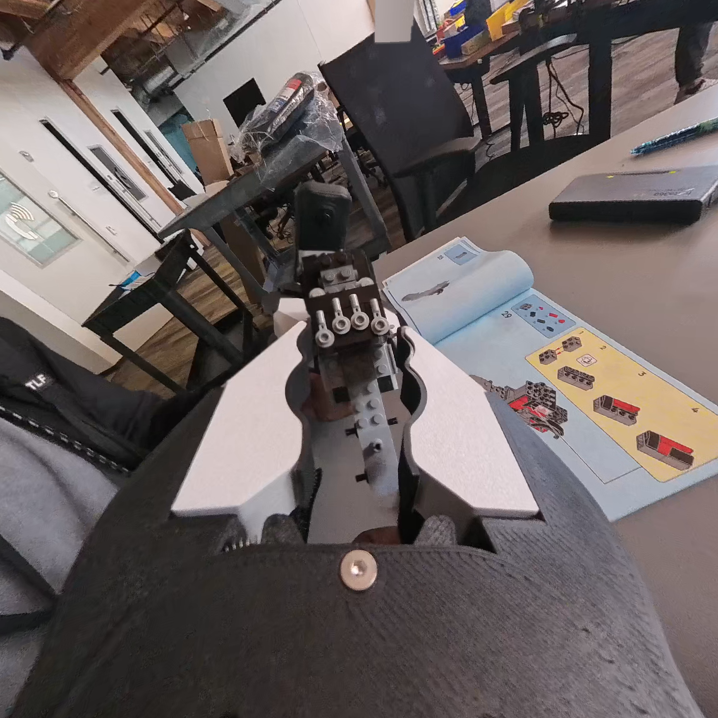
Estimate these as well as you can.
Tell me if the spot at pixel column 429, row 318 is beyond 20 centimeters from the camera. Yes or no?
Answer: yes
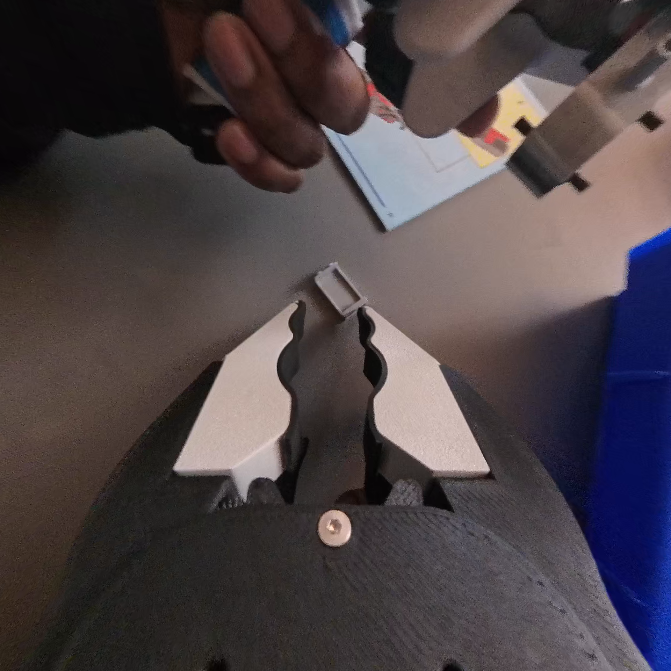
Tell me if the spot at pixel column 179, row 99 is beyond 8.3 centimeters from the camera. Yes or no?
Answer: yes
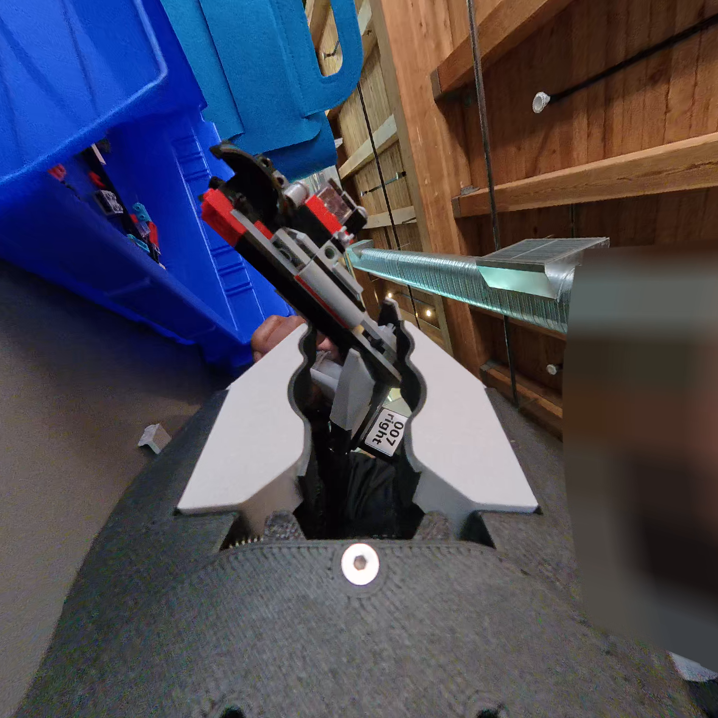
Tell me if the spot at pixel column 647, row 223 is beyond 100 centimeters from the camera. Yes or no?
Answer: yes
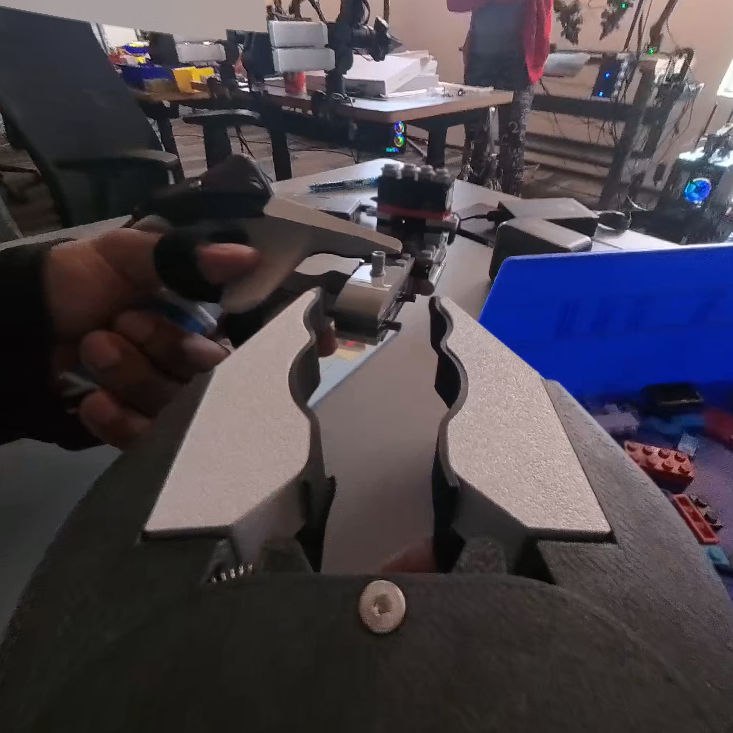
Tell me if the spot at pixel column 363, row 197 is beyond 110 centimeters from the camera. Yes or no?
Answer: no
